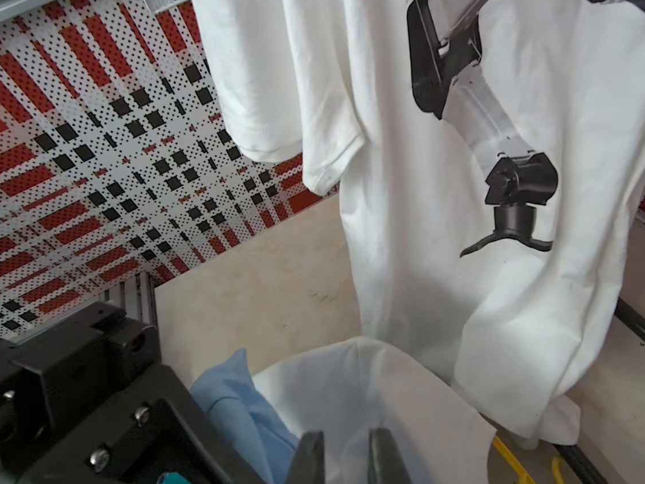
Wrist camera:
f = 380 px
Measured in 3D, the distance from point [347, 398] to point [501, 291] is 196 mm.
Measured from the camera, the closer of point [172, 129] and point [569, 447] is point [569, 447].
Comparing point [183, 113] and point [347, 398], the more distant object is point [183, 113].
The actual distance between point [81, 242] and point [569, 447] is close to 742 mm.
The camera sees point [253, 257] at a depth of 697 mm.
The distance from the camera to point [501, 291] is 404 mm.
